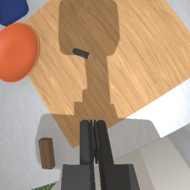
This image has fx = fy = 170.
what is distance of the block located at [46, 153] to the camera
0.412 meters
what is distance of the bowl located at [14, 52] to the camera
0.435 meters
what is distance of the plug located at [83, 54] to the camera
0.395 meters
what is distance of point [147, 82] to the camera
0.382 meters
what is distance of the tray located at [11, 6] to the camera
0.436 meters
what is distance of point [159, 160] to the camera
0.769 meters
